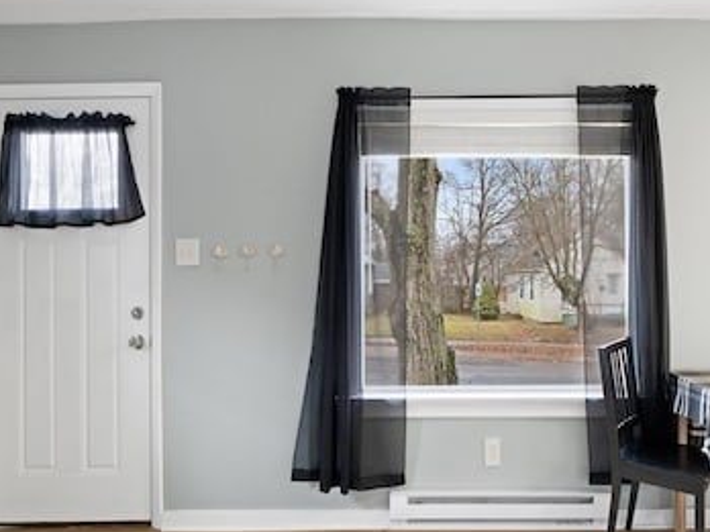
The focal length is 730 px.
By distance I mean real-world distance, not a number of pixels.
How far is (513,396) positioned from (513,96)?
1401 millimetres

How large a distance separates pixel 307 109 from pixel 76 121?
3.49 feet

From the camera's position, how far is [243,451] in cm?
348

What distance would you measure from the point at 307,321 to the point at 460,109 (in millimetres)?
1216

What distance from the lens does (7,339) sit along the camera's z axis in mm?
3593

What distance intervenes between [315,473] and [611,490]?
1339 mm

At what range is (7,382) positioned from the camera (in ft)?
11.8

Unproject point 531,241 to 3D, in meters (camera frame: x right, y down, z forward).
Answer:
(0.85, -0.12, 3.47)

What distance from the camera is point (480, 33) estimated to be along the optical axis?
3401 mm

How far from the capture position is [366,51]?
345 cm

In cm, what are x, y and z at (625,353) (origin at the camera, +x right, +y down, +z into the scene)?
(119, 39, 314)

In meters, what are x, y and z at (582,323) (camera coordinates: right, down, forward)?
(1.07, 0.27, 3.36)

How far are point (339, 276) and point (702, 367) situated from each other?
68.7 inches

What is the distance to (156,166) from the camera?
11.6 feet

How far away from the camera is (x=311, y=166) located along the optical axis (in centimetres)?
347

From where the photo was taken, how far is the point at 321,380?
3.36m

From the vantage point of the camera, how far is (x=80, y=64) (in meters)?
3.58

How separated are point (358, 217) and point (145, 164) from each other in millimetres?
1032
